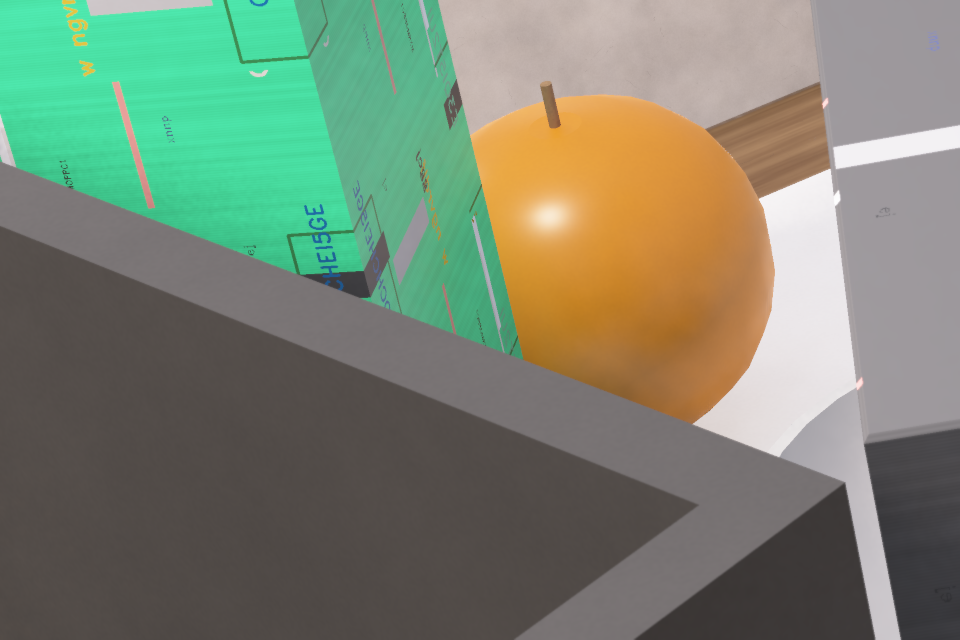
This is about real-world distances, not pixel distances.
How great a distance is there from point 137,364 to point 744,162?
186.6 centimetres

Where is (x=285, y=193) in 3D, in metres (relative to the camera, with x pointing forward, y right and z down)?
(0.722, -0.036, -0.023)

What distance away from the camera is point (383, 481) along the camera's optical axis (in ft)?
1.601

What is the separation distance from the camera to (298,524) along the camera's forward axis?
510mm

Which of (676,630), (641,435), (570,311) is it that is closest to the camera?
(676,630)

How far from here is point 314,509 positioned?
50.5cm

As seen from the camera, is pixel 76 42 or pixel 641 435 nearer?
pixel 641 435

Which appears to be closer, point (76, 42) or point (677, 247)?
point (76, 42)

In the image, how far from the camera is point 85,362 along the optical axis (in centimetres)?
53.2

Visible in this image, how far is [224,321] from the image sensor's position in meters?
0.498

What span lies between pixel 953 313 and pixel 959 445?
0.084 feet

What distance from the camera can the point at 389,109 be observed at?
29.38 inches

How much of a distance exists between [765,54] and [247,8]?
1.724 m

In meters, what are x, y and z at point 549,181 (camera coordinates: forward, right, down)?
(0.826, 0.015, -0.029)

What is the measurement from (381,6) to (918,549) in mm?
285

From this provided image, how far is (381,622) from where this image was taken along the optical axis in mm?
506

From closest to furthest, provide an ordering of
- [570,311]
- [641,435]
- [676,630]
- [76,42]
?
1. [676,630]
2. [641,435]
3. [76,42]
4. [570,311]

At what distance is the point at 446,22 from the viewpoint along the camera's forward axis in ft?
7.567

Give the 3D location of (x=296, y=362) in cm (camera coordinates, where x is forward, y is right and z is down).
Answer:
(48.9, -2.3, 0.5)

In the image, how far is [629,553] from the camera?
0.454 metres

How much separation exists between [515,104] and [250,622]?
5.980 ft

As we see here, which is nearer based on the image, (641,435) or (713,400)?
(641,435)

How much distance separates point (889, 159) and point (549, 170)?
29.8 centimetres
